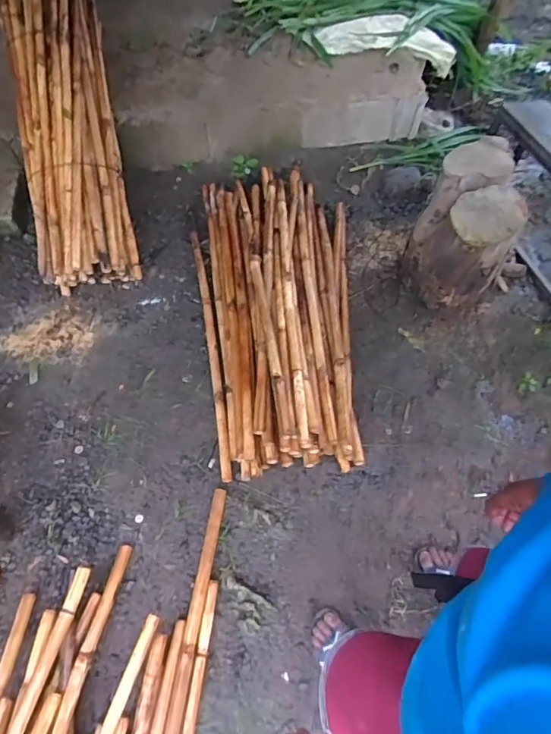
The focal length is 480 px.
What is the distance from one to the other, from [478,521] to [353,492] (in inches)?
14.64

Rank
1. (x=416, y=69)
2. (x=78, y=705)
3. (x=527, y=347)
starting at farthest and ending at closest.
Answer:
(x=416, y=69) → (x=527, y=347) → (x=78, y=705)

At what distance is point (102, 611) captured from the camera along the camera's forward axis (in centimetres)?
124.4

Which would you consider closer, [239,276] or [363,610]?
[363,610]

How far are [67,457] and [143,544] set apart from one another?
1.206 ft

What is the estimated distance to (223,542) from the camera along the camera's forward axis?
1.343 m

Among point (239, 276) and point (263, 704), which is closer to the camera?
point (263, 704)

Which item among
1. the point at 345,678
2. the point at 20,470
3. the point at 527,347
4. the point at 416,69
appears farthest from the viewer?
the point at 416,69

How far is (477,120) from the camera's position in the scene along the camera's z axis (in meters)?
2.354

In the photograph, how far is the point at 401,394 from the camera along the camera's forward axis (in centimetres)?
155.1

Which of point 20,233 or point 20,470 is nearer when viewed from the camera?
point 20,470

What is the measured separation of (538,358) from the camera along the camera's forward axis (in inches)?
63.68

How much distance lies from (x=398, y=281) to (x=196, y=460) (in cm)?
98.7

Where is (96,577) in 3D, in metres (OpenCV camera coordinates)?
(-0.488, 0.573, 1.292)

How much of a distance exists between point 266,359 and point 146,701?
90.4cm

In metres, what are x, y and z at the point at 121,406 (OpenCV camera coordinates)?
(-0.502, 0.128, 1.553)

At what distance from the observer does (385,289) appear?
176.0 cm

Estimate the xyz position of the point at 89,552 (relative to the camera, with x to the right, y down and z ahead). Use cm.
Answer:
(-52.5, 52.3, 133.8)

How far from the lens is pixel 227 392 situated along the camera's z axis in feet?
5.055

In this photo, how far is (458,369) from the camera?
63.48 inches

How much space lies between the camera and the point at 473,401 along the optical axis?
1551 mm

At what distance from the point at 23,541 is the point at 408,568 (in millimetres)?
1075

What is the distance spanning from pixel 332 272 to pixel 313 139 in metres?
0.720
